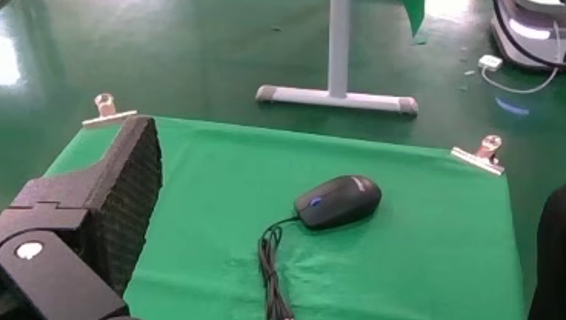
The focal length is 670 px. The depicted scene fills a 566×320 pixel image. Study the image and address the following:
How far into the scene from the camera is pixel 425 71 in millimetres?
2419

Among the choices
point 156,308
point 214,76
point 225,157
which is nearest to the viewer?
point 156,308

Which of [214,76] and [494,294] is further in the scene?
[214,76]

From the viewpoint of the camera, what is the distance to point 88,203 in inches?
4.87

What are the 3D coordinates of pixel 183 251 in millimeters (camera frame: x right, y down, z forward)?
(-108, 100, 763)

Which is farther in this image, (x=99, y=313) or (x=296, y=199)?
(x=296, y=199)

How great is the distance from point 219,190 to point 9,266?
2.408 feet

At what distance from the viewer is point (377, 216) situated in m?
0.800

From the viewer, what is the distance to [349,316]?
0.692 meters

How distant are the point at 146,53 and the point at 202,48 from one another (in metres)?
0.215

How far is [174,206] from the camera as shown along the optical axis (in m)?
0.817

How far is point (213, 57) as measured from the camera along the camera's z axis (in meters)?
2.617

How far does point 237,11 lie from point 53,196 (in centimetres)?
287.1

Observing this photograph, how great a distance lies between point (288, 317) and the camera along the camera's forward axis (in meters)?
0.680

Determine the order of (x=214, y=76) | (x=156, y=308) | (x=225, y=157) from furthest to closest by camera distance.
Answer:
(x=214, y=76) → (x=225, y=157) → (x=156, y=308)

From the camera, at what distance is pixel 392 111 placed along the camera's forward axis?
7.292 feet

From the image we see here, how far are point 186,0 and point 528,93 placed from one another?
1.556 m

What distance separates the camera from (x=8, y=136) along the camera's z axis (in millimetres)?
2225

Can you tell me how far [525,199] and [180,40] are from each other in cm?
151.1

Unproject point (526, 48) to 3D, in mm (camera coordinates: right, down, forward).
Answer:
(887, -405, 2349)

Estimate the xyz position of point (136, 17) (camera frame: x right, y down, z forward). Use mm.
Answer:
(-626, -615, 2887)

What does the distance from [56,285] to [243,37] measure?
2.687 metres
